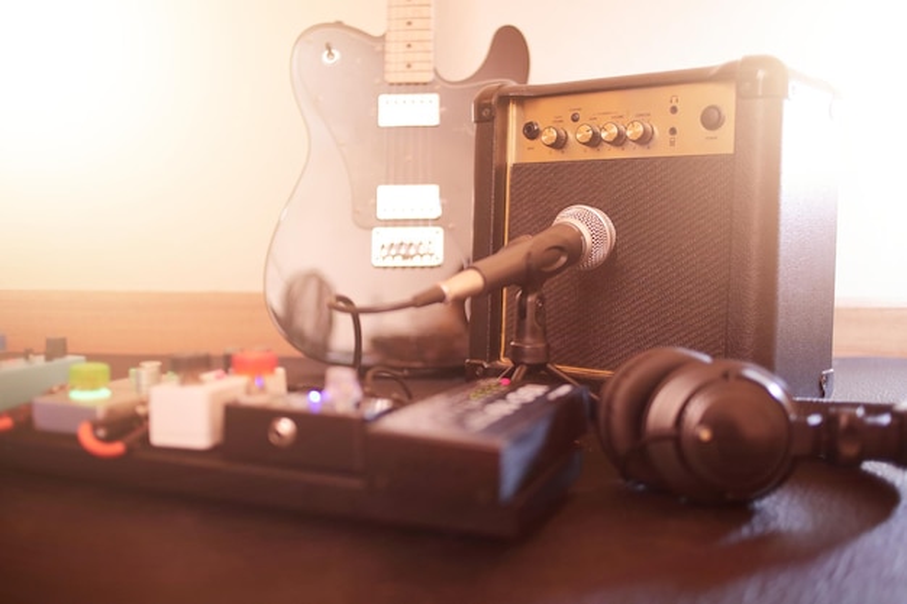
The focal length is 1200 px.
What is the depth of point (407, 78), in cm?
137.7
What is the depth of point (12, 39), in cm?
157.7
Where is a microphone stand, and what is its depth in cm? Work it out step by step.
Position in the image: (532, 338)
Opposite edges: (526, 286), (535, 372)
Size in the image = √((535 − 526)² + (372 − 286)²) = 86 px
Physical size ≈ 7.2 cm
Distance = focal length × physical size ÷ size in the image = 1200 × 7.2 ÷ 86 = 100.5 cm
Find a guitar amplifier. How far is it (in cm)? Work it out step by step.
Position in the image: (671, 216)
Opposite edges: (477, 187), (833, 239)
Size in the image = √((833 − 477)² + (239 − 187)²) = 360 px
Physical size ≈ 31.0 cm
Distance = focal length × physical size ÷ size in the image = 1200 × 31.0 ÷ 360 = 103.3 cm
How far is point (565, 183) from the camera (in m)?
1.082
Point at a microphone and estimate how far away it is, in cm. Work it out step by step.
Position in the image: (532, 257)
Opposite edges: (412, 304), (613, 225)
Size in the image = √((613 − 412)² + (304 − 225)²) = 216 px
Physical size ≈ 17.3 cm
Distance = focal length × physical size ÷ size in the image = 1200 × 17.3 ÷ 216 = 96.1 cm
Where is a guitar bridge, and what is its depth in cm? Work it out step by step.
Position in the image: (406, 246)
Opposite edges: (371, 248), (442, 245)
Size in the image = √((442 − 371)² + (248 − 245)²) = 71 px
Physical size ≈ 8.0 cm
Distance = focal length × physical size ÷ size in the image = 1200 × 8.0 ÷ 71 = 135.2 cm
